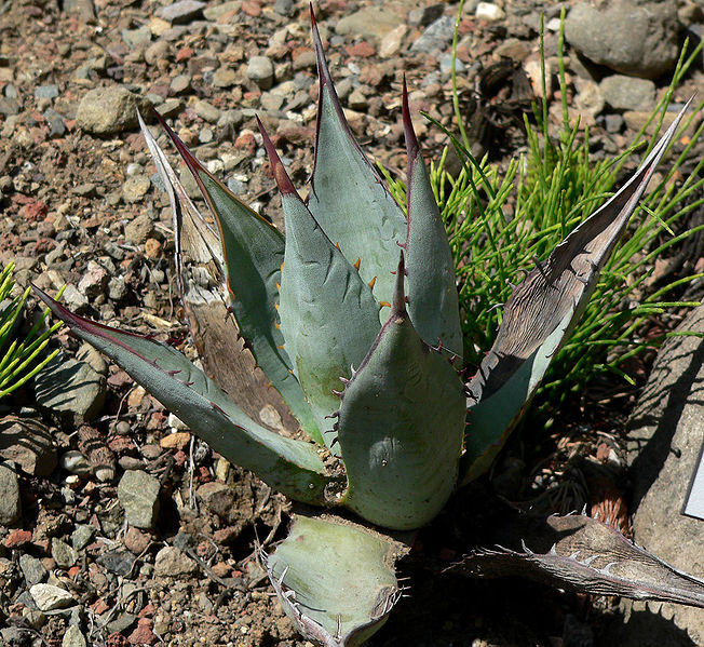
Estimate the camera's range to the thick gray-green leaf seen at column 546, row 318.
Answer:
About 679 mm
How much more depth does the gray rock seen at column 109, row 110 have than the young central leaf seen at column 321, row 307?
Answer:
About 355 mm
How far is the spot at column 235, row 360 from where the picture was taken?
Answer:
About 727 mm
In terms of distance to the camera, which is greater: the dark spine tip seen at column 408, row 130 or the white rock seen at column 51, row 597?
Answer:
The white rock
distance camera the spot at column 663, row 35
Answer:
About 1022 mm
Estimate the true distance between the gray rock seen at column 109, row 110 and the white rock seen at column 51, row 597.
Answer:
About 420 mm
